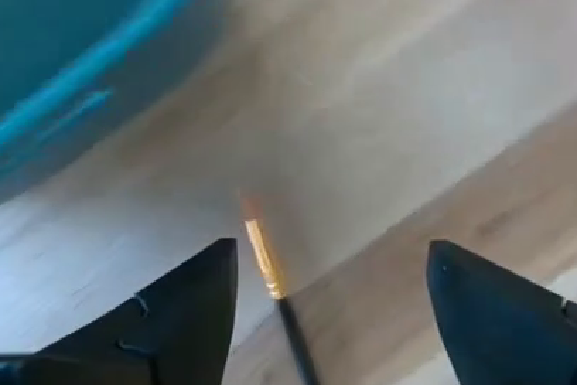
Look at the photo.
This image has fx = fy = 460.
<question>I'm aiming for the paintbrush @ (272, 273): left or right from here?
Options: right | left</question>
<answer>left</answer>
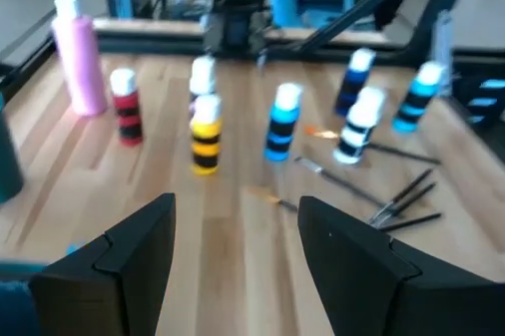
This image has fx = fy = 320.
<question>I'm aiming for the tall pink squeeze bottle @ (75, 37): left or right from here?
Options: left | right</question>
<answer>left</answer>
